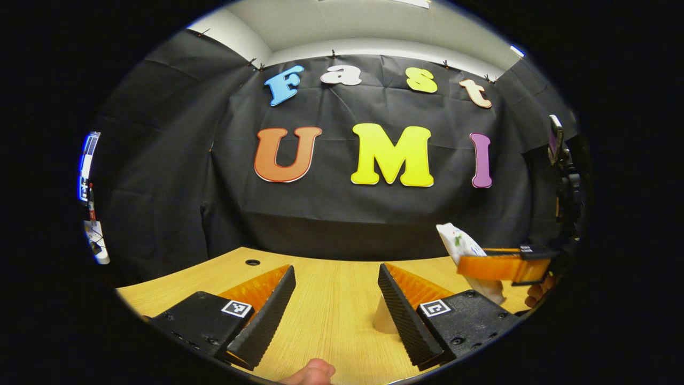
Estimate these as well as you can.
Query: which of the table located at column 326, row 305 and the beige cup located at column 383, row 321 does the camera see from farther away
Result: The table.
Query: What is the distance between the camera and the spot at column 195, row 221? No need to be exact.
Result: 52 cm.
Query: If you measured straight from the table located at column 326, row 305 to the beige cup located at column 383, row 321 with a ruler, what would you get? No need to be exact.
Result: 14 cm.
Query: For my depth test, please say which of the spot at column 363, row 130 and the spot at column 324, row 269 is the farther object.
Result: The spot at column 363, row 130.
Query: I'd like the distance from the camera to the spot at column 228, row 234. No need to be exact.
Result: 62 cm.
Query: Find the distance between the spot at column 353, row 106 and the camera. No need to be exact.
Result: 69 cm.
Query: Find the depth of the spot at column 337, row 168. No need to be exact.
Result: 65 cm.
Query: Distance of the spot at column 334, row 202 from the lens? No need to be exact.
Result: 63 cm.
